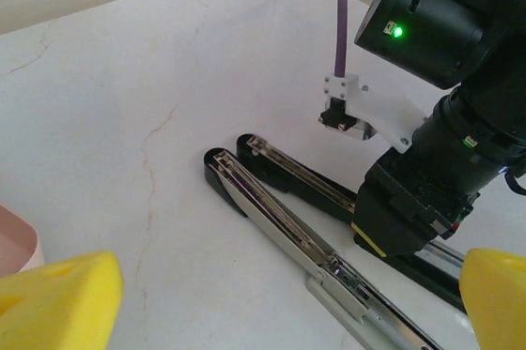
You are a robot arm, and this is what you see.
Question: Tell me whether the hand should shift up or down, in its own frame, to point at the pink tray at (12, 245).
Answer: Down.

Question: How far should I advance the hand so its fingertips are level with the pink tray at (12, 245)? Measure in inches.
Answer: Approx. 5.4 in.

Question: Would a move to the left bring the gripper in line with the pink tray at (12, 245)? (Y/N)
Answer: Y

